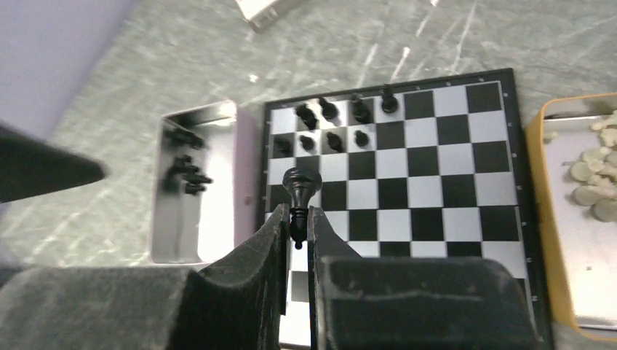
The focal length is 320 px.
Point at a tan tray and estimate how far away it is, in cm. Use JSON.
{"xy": [579, 238], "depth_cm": 28.0}
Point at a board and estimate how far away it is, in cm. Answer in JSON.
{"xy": [425, 195], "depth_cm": 31.6}
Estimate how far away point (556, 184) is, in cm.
29.5
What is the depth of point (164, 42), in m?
0.522
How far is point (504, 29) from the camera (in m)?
0.347
